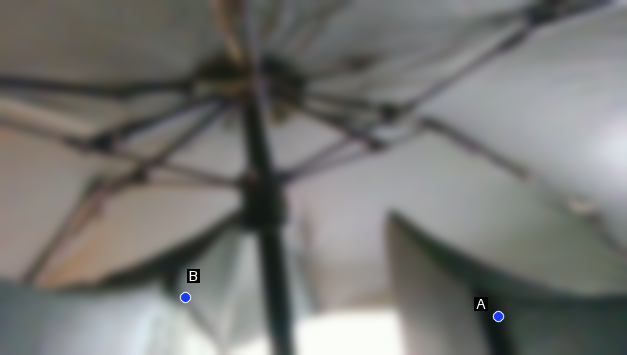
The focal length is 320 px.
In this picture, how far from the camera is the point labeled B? Estimated at 0.080 metres.
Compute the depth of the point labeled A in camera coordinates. Estimated at 0.057 metres.
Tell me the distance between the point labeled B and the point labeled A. It comes to 0.070 metres.
